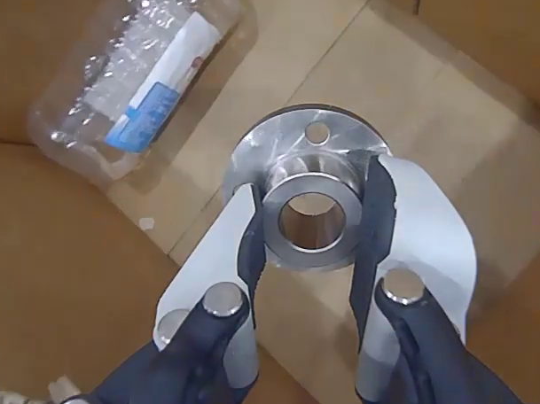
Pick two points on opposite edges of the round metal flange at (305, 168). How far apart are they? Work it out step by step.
True span ≈ 5.1 cm
Endpoints: (273, 261), (327, 106)
Span in pixels = √((327 − 273)² + (261 − 106)²) = 164 px
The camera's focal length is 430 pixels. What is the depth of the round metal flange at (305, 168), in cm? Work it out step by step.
Depth = focal length × true span / span in pixels = 430 × 5.1 / 164 = 13.4 cm
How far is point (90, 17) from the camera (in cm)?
24.2
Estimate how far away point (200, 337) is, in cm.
7.9
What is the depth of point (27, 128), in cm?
24.9
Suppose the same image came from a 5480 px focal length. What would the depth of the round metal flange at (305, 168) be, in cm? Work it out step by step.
Depth = focal length × true span / span in pixels = 5480 × 5.1 / 164 = 170.4 cm
